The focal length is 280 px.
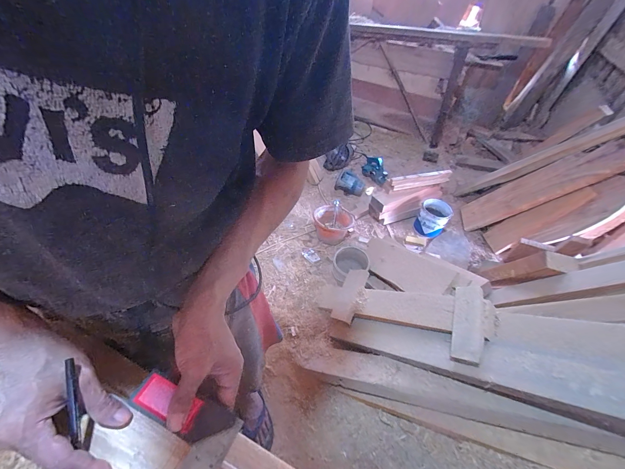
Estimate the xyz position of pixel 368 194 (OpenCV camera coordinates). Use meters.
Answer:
(0.418, -0.298, 2.070)

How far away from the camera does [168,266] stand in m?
0.33

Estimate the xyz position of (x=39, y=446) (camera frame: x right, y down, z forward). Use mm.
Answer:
(-240, 187, 243)

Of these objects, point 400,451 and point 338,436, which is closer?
point 400,451

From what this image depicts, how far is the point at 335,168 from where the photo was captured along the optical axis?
2121 millimetres

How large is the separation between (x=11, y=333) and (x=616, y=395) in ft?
3.09

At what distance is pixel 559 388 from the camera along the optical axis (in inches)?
23.80

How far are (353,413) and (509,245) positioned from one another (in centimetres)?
125.8

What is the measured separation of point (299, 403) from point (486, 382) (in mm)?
709

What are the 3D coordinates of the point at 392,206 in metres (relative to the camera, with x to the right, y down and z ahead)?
(0.494, -0.175, 1.702)

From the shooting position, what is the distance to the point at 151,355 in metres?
0.43

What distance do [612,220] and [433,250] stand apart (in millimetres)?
803

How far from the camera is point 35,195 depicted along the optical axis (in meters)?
0.19

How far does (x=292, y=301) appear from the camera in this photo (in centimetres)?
139.6

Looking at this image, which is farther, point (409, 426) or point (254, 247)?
point (409, 426)

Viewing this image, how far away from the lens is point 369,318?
3.708ft

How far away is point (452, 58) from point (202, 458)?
2846 millimetres

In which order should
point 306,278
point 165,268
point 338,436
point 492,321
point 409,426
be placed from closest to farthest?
point 165,268 < point 492,321 < point 409,426 < point 338,436 < point 306,278

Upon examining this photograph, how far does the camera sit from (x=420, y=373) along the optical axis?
866 millimetres

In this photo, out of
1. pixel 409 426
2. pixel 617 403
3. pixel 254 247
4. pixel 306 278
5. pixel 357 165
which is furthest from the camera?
pixel 357 165

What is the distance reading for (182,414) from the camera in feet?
0.99

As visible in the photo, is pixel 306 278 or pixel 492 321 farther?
pixel 306 278

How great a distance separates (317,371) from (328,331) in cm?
18.2
